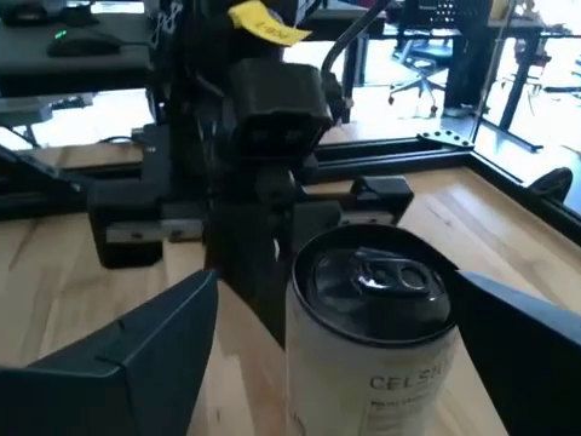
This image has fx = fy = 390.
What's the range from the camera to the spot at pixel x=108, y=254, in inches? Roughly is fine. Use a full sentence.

Along the camera's viewing axis, the spot at pixel x=108, y=254 is 8 inches out.

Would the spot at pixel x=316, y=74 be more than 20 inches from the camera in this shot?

No

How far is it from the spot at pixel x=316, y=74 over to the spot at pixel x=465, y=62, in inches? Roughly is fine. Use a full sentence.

A straight line from the spot at pixel x=316, y=74 to the spot at pixel x=465, y=62 would be 122 inches long.

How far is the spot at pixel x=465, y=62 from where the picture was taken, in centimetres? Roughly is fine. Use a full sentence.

From the viewpoint of this photo, the spot at pixel x=465, y=62 is 282 centimetres away.

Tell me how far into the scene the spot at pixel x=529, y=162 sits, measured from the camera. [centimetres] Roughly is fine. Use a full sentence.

In camera coordinates, the spot at pixel x=529, y=162 has a depth of 261 centimetres.

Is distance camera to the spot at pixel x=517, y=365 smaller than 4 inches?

Yes

